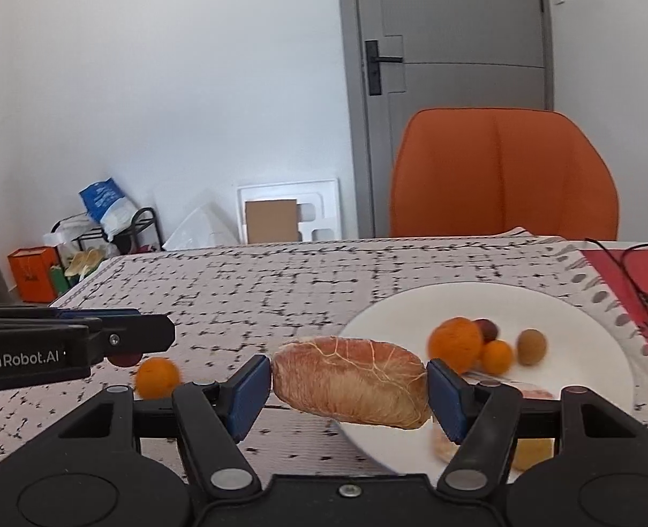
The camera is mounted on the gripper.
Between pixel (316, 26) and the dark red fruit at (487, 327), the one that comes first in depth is the dark red fruit at (487, 327).
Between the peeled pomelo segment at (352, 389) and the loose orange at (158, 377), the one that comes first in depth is the peeled pomelo segment.
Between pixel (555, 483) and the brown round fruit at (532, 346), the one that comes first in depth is pixel (555, 483).
